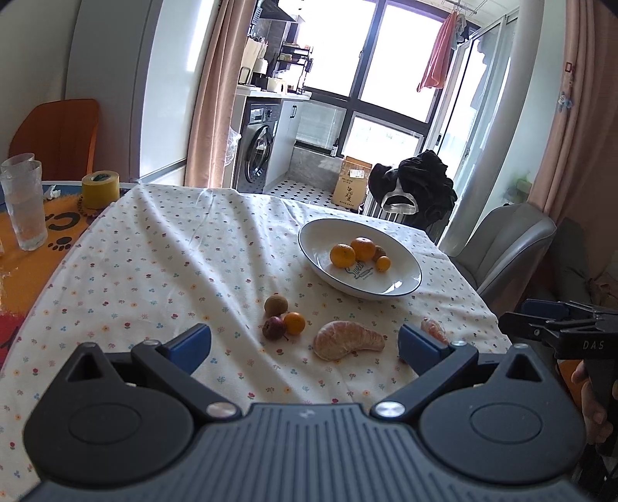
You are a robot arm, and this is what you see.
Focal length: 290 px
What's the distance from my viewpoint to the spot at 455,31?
Depth: 151.1 centimeters.
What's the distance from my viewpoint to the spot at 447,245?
Depth: 142.7 centimeters.
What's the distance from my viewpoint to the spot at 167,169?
Depth: 107.3 centimeters.
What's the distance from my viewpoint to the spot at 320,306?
Depth: 37.6 centimeters.
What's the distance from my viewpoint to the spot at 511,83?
Depth: 92.5 centimeters.
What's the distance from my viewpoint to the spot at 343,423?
Depth: 5.4 centimeters.
